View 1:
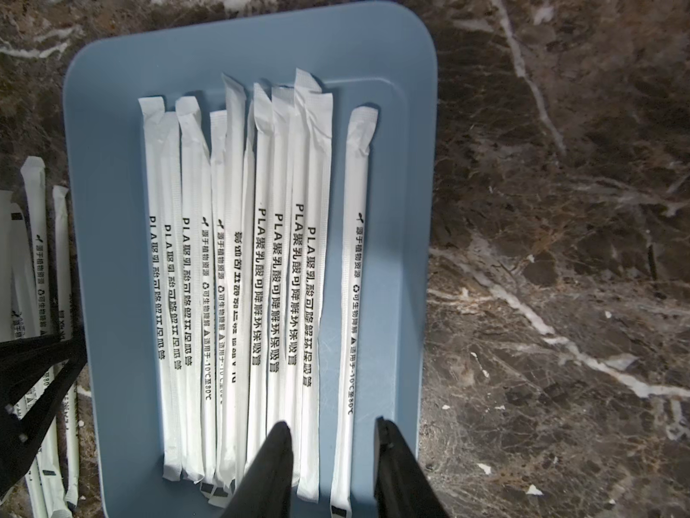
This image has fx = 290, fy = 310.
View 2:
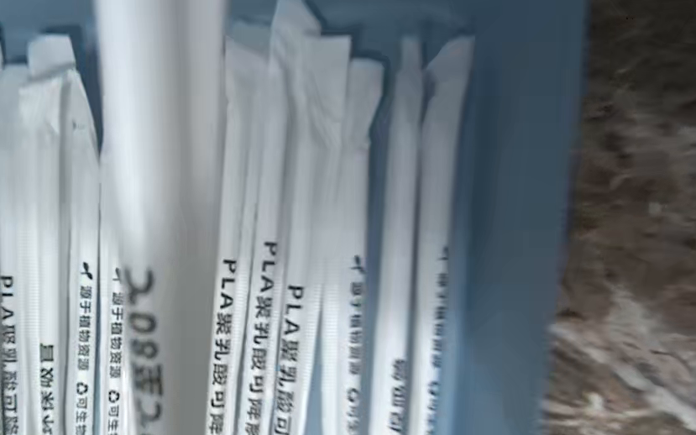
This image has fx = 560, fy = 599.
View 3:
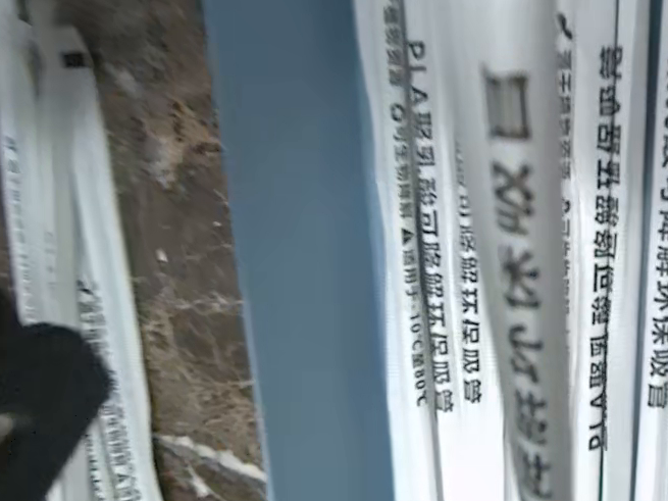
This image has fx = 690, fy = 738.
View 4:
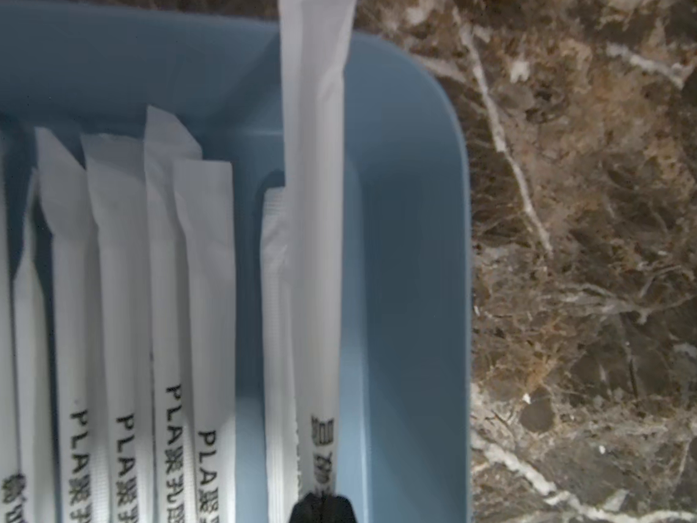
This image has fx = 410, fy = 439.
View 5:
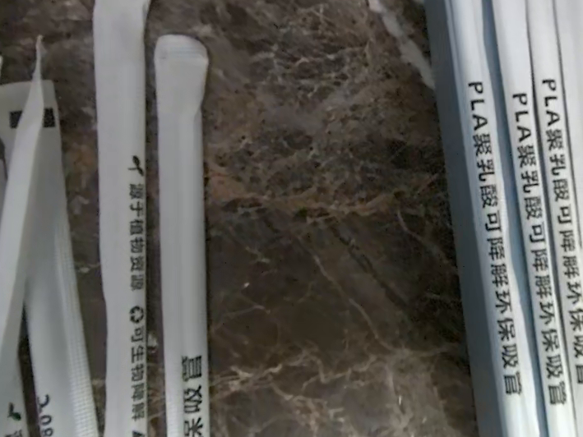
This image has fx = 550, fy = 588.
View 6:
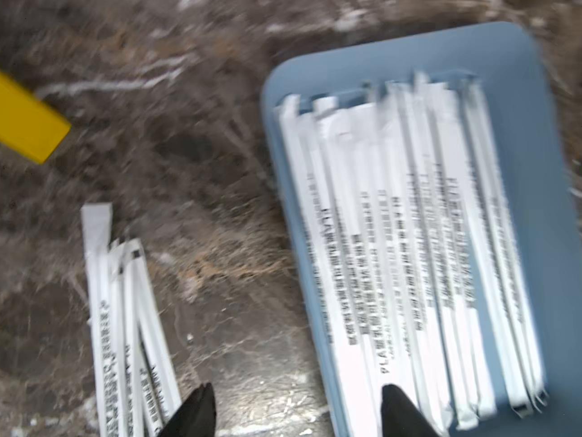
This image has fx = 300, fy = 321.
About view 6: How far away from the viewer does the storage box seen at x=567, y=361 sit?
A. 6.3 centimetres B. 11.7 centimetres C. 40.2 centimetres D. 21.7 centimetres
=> D
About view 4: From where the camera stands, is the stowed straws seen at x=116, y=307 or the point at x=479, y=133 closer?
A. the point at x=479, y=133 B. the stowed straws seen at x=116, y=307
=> B
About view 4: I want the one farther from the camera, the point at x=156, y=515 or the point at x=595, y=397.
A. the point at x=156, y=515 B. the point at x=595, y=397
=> B
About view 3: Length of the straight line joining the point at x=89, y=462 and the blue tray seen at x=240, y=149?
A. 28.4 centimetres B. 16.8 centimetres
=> B
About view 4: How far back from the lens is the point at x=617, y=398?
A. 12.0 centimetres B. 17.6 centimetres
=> B
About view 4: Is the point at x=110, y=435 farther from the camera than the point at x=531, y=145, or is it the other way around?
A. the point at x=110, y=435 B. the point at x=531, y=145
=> B
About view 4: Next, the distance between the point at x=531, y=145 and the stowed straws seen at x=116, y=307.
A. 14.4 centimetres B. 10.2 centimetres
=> A
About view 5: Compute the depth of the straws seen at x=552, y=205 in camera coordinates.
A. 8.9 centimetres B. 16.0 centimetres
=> B
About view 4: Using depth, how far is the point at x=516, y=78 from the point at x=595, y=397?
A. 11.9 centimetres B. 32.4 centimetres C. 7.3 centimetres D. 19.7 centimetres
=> A
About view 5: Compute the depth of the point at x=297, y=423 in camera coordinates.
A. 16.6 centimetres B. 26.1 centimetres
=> A
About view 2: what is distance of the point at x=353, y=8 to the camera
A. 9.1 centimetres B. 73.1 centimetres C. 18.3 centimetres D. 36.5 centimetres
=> C
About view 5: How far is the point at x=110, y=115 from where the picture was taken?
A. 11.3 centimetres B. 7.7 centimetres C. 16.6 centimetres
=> C
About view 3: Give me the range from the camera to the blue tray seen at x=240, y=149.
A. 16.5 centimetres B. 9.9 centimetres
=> A
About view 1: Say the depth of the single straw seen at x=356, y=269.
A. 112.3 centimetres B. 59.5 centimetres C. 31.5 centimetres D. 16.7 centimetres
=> D
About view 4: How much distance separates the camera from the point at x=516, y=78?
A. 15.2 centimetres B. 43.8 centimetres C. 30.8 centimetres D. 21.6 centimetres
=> A
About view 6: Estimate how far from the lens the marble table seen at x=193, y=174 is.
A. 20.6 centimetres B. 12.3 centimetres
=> A
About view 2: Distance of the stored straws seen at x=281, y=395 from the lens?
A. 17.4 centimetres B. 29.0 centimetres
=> A
